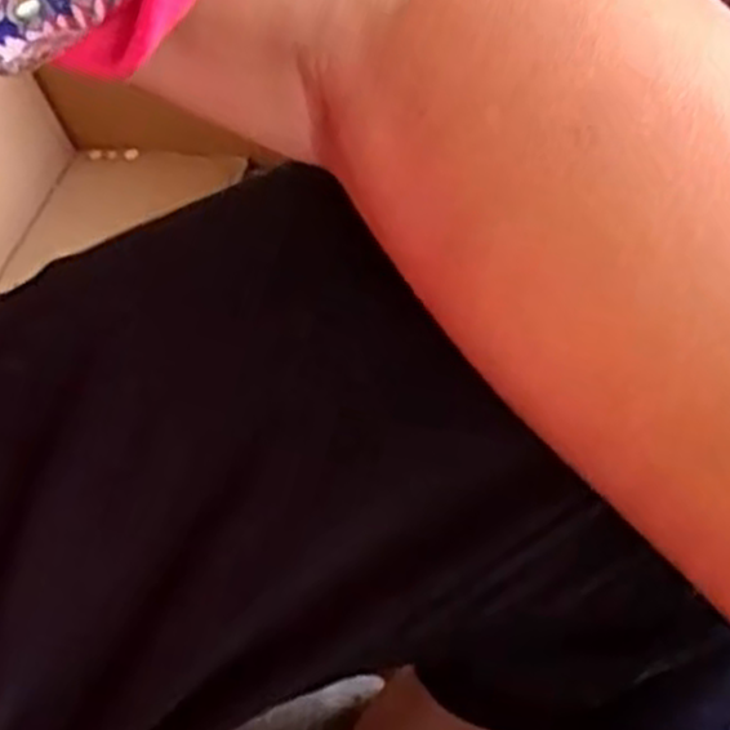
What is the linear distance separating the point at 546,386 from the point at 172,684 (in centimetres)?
16.2

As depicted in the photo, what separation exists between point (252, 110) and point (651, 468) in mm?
96

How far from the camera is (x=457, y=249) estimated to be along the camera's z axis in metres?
0.162

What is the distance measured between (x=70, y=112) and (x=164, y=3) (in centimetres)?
67.4

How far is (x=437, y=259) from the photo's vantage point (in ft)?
0.558

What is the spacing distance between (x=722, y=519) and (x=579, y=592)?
9.5 centimetres

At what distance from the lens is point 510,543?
223 mm

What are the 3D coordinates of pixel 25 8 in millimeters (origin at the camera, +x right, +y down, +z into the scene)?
(-46, -50, 147)

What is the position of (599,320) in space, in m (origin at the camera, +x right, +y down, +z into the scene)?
(0.034, -0.007, 0.146)

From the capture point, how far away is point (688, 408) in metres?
0.142

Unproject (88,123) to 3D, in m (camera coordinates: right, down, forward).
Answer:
(-0.200, -0.181, 0.786)

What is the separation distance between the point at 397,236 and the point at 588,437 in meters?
0.049

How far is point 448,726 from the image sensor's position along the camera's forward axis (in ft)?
1.489

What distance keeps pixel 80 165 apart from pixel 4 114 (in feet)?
0.290

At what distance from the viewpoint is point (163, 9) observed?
0.502 ft

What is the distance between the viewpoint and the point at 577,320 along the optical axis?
0.147 m

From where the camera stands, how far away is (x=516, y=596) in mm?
237

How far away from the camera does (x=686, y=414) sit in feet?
0.466
